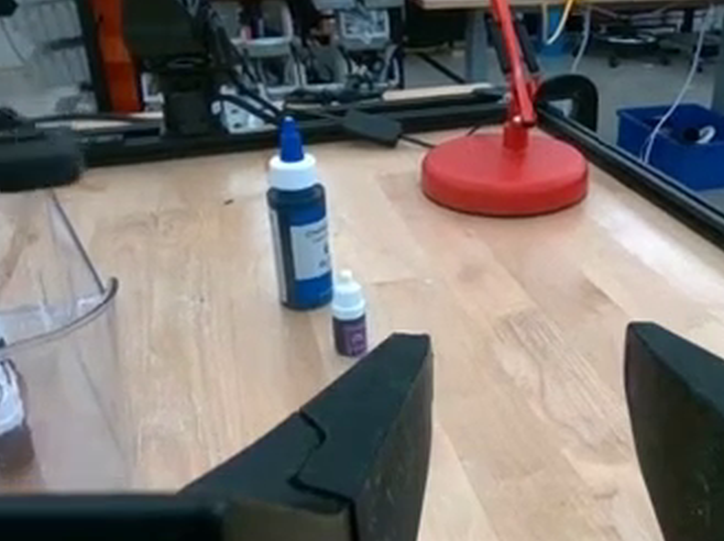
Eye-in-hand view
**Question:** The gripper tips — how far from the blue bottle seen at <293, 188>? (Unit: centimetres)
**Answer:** 33.6 cm.

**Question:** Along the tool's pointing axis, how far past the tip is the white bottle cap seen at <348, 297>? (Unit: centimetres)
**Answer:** 26.8 cm.

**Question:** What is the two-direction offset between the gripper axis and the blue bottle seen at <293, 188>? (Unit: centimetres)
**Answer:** Left by 11.2 cm, down by 7.2 cm.

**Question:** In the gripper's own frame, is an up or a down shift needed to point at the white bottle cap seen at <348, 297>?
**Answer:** Down.

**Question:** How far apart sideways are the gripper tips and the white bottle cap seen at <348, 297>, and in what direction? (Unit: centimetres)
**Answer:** Left by 7.6 cm.

